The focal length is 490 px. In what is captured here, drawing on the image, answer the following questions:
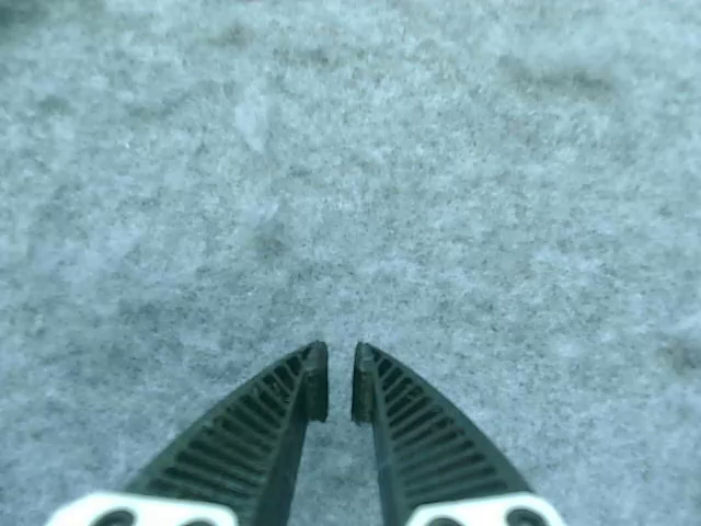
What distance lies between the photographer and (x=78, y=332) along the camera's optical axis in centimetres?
13.4

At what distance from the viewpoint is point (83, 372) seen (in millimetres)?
133

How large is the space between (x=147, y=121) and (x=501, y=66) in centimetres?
10.6

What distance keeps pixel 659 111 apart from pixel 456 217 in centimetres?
7.1

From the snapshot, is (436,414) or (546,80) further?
(546,80)

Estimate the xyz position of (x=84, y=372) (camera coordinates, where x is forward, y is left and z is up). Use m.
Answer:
(0.133, 0.075, -0.029)

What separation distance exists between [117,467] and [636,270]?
5.98 inches

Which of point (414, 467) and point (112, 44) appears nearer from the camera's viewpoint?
point (414, 467)

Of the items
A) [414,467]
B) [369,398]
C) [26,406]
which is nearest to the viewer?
[414,467]

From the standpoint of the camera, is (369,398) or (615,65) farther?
(615,65)

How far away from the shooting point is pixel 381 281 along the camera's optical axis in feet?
0.46

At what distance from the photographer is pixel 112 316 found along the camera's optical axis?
135 mm

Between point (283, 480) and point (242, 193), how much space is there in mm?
81

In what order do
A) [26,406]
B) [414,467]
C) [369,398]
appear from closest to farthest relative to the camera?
[414,467]
[369,398]
[26,406]

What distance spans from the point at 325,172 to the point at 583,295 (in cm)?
8.1

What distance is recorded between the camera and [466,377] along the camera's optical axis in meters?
0.14

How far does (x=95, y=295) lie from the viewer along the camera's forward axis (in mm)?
136

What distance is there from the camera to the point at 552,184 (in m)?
0.14

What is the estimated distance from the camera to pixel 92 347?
0.439 ft

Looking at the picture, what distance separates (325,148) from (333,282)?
39 mm

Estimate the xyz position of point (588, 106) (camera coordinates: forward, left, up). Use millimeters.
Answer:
(148, -67, 47)

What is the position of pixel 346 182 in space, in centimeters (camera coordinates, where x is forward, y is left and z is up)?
(14.3, 0.5, 2.3)

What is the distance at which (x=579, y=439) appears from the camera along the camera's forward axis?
13.4 cm
